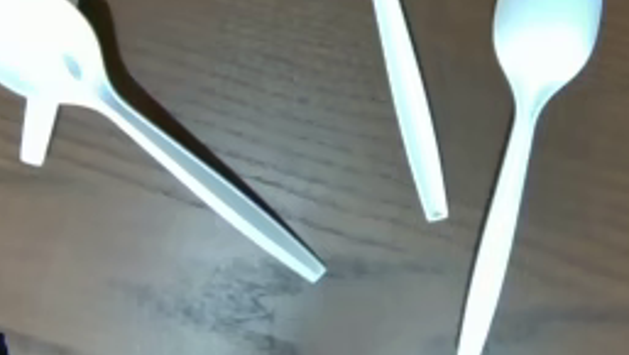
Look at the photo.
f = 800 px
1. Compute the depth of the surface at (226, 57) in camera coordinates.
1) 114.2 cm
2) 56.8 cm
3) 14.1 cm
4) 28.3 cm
4
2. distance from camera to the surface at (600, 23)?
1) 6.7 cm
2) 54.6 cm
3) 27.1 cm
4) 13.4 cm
3
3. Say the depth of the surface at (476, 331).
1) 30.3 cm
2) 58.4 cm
1
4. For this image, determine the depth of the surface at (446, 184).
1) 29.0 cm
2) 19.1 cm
1
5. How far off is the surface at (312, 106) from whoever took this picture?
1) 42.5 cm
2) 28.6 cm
2
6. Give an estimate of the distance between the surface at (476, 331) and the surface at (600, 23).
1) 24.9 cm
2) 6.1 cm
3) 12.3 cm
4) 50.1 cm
3
